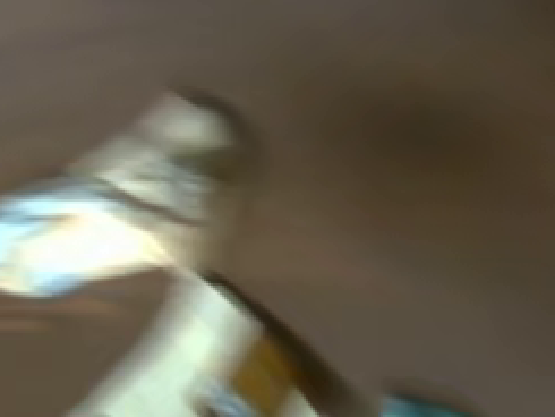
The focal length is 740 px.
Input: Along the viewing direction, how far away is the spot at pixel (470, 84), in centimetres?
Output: 46.1 cm
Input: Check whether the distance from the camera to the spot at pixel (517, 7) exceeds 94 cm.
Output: nope
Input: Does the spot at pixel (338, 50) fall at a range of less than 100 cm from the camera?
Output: yep
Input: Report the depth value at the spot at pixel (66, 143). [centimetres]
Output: 51.1 cm
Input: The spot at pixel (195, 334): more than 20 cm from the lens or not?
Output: yep
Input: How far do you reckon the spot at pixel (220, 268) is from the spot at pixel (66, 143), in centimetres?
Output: 15.2 cm
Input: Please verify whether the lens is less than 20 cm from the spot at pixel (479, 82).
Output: nope
